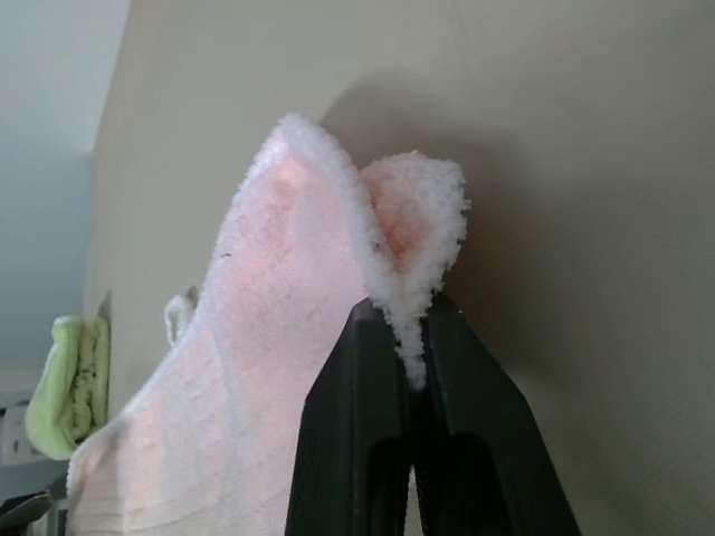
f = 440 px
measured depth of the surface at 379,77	13.4cm
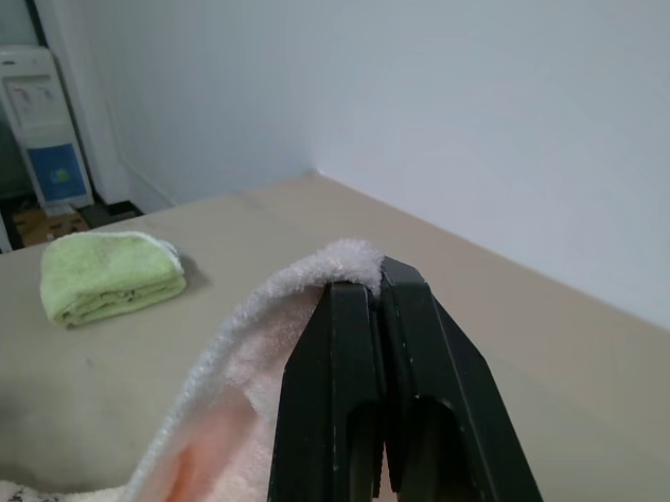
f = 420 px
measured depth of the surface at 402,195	76.1cm
